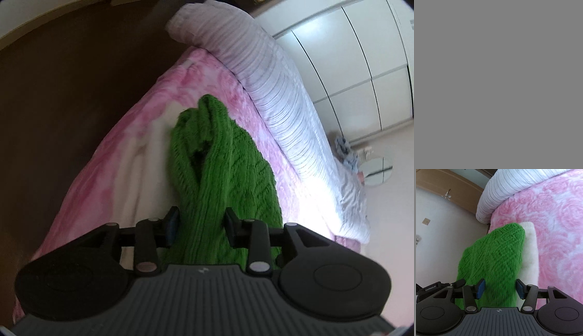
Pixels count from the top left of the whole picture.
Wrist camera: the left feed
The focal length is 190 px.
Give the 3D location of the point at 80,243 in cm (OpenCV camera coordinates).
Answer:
(-5.6, 3.6, 7.0)

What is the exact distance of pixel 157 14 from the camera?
1.148 meters

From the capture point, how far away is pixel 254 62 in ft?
1.487

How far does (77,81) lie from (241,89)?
0.700m

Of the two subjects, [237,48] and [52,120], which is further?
[52,120]

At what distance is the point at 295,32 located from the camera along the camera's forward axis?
1283 mm

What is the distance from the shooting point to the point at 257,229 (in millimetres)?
89

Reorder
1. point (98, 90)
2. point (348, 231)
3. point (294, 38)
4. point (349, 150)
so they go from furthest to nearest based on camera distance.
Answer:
point (349, 150) > point (294, 38) > point (348, 231) > point (98, 90)

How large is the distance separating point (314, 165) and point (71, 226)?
0.774 meters

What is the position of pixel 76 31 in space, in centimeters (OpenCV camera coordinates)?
(-65.9, -70.3, 65.6)

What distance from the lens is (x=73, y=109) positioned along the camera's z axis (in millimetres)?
635

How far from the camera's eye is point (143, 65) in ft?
3.123

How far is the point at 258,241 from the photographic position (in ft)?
0.255

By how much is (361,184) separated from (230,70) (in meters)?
1.733

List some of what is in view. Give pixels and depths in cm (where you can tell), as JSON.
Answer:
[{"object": "green knit sweater", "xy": [220, 160]}, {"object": "pink rose-patterned blanket", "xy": [206, 70], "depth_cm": 41.2}, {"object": "white ribbed duvet", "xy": [271, 85], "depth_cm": 48.2}]

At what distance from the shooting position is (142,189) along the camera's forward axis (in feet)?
0.556

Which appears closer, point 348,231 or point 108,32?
point 108,32

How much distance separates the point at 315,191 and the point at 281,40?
1.444 meters
